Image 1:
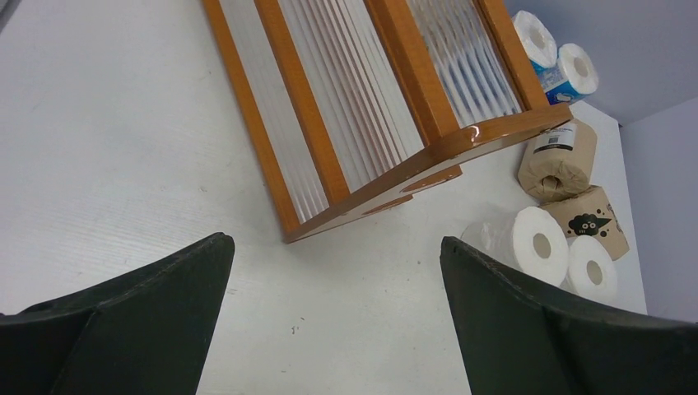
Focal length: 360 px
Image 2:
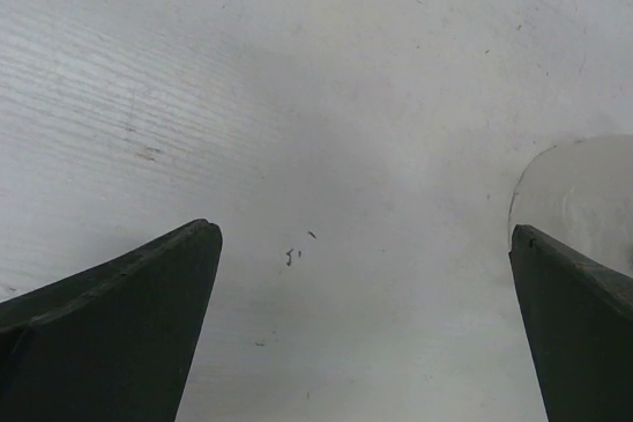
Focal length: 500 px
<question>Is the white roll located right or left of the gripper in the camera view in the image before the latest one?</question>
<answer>right</answer>
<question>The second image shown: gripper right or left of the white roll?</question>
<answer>left</answer>
